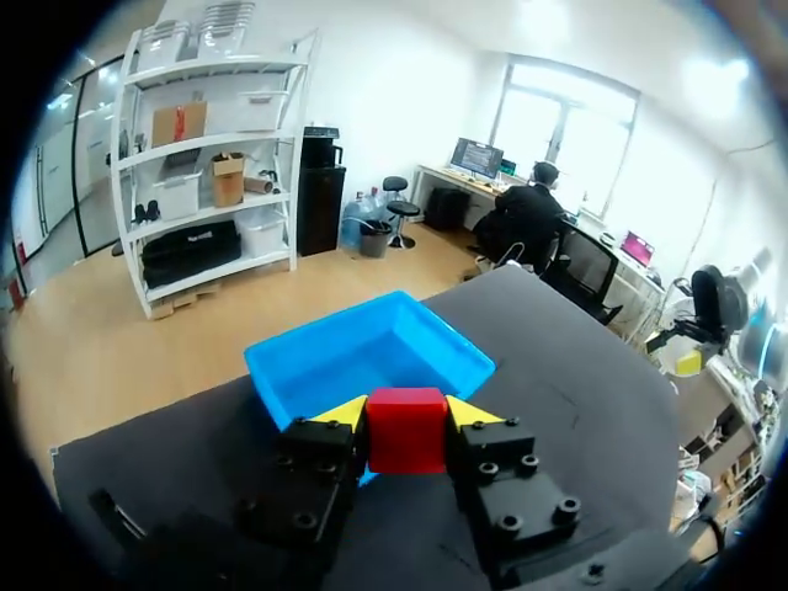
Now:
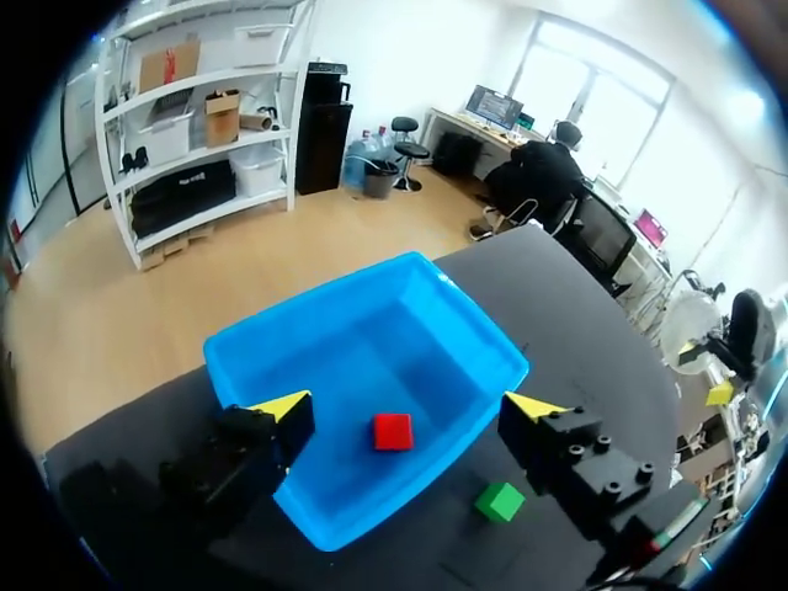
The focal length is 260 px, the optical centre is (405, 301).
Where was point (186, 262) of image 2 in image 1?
[194, 315]
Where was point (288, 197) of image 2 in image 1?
[291, 258]
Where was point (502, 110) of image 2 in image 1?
[485, 159]
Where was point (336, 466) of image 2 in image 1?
hidden
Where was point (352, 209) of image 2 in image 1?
[351, 269]
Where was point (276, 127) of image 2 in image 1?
[277, 190]
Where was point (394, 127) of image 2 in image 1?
[386, 187]
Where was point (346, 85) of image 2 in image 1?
[339, 149]
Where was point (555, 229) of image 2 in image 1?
[544, 268]
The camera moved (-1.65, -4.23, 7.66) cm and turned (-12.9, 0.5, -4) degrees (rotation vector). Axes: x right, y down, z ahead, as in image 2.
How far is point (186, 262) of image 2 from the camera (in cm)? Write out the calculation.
Same point in image 1: (194, 315)
Lens distortion: too large to triangulate
Estimated depth ≈ 104.8 cm
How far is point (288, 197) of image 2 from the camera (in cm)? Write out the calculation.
Same point in image 1: (291, 258)
Lens distortion: too large to triangulate
Estimated depth ≈ 147.2 cm
